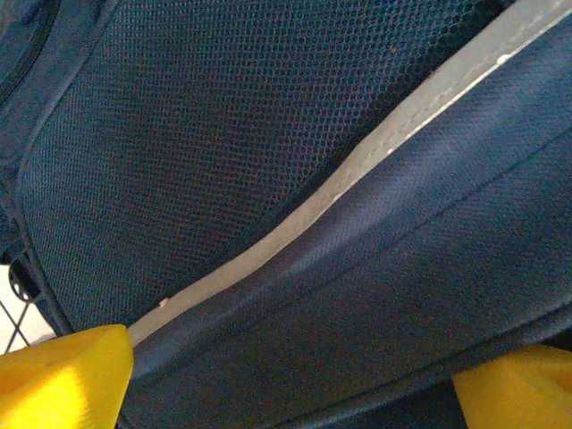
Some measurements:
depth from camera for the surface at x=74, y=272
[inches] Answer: 6.2 inches.
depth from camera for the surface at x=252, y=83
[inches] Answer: 4.3 inches.
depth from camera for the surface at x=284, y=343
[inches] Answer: 4.2 inches.
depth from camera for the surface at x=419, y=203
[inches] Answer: 3.4 inches.
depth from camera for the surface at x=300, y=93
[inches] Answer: 4.0 inches.
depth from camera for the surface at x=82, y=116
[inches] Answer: 5.8 inches.
